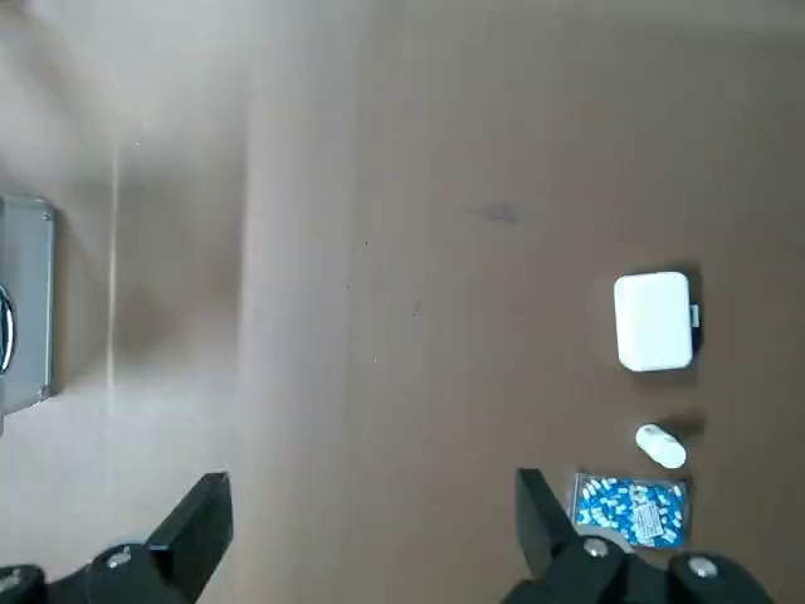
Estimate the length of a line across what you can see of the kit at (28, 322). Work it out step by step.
True span ≈ 24.6 cm
Opposite edges: (28, 196), (28, 407)
Span in the image = 407 - 196 = 211 px
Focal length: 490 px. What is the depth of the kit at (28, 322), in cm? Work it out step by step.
Distance from the camera = focal length · true span / span in the image = 490 · 24.6 / 211 = 57.1 cm
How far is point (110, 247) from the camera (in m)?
0.590
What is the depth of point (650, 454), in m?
0.547
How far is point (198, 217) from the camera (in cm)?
58.2
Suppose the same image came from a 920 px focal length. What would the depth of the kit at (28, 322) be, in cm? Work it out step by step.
Distance from the camera = focal length · true span / span in the image = 920 · 24.6 / 211 = 107.3 cm
